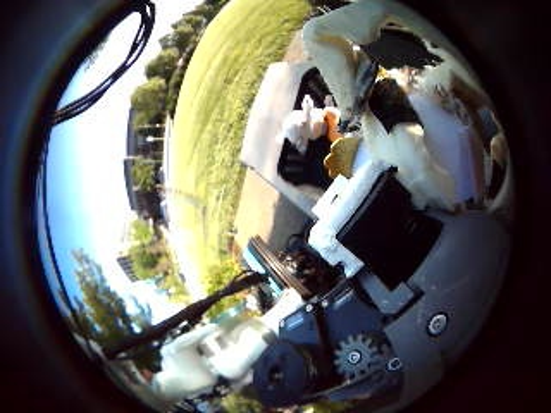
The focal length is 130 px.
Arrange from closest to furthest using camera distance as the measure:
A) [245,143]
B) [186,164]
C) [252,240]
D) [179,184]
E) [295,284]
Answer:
[295,284] < [252,240] < [245,143] < [186,164] < [179,184]

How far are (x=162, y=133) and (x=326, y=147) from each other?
6.701 metres

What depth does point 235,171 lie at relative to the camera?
181.5 cm

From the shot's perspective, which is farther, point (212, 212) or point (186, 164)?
point (186, 164)

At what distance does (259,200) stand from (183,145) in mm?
4405

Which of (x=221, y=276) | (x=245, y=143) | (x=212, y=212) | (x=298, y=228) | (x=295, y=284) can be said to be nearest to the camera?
(x=295, y=284)

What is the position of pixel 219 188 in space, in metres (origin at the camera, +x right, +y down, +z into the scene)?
(-0.998, -0.260, 2.261)

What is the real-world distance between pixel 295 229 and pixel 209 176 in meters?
2.228

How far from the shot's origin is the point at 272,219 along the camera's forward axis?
145.5 cm

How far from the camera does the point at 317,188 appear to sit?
0.410 meters

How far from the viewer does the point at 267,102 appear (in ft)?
1.752

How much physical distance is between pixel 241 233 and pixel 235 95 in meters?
2.168

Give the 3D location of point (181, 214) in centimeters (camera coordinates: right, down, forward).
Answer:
(-316.8, 39.3, 387.3)

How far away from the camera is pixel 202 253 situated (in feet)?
11.456

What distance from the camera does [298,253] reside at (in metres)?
0.455

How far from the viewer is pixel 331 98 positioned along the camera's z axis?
283mm

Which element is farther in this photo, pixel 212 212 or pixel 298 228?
pixel 212 212

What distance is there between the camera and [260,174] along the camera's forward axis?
664 millimetres

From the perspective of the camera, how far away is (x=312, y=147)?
1.441ft

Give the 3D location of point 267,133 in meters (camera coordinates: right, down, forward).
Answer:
(-0.032, -0.328, 0.574)

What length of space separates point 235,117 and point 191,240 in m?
3.860

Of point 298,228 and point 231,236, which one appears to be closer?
point 298,228

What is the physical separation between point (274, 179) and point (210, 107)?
288.0 cm
